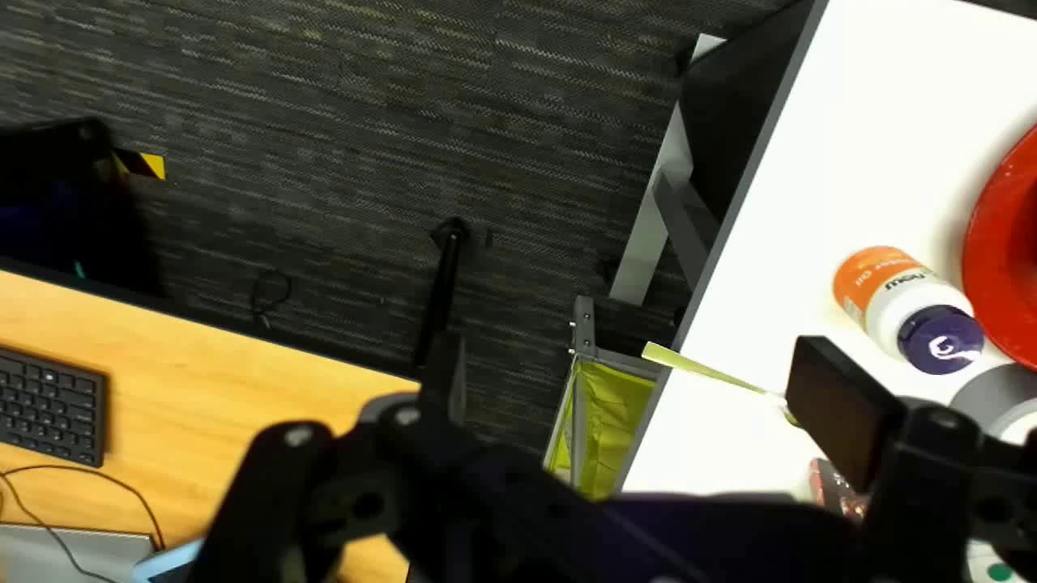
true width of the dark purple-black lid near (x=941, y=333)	50 mm
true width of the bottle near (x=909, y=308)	63 mm
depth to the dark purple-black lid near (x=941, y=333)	409 mm
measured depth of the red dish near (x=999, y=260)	466 mm
